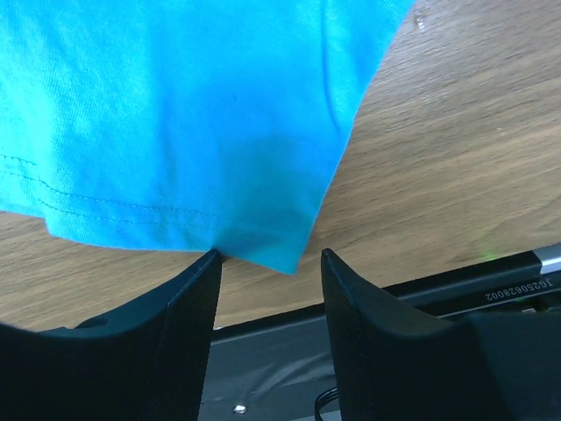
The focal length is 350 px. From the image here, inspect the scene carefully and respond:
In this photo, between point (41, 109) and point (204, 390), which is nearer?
point (41, 109)

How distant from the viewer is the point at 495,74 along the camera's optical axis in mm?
109

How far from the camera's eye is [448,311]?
0.19 m

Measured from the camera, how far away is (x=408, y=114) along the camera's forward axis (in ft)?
0.38

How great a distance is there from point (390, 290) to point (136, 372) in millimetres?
139

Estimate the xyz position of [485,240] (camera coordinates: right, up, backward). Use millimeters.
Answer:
(94, -13, -158)

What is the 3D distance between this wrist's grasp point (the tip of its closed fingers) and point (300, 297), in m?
0.04

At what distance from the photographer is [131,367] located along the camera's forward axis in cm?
6.3

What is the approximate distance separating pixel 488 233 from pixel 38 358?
0.552 ft

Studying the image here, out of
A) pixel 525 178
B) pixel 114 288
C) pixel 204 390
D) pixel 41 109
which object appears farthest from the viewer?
pixel 204 390

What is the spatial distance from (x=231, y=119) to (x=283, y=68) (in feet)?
0.07

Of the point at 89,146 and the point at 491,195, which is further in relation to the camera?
the point at 491,195

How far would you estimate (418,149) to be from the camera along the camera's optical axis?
0.12 metres

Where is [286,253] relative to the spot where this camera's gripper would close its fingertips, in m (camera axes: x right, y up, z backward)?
(0.007, 0.002, -0.001)

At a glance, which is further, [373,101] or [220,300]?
[220,300]

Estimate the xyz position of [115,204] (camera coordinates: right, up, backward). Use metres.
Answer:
(-0.062, 0.003, -0.126)

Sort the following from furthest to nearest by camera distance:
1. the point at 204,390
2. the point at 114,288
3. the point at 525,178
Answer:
the point at 204,390 > the point at 114,288 > the point at 525,178

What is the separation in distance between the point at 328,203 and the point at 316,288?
5.3 cm

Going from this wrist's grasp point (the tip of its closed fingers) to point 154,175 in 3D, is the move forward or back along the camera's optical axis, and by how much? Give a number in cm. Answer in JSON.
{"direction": "back", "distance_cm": 2.8}

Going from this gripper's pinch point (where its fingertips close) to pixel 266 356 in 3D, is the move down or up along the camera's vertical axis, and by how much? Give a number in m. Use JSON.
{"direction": "down", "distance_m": 0.067}

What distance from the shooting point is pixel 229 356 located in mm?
202

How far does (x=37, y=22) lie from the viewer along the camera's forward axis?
0.296ft

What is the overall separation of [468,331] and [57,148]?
4.87 inches

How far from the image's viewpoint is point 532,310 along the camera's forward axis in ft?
0.59

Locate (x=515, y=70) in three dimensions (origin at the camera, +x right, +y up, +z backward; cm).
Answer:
(7.4, 4.5, -10.9)

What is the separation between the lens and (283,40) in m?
0.10

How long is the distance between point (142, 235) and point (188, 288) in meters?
0.04
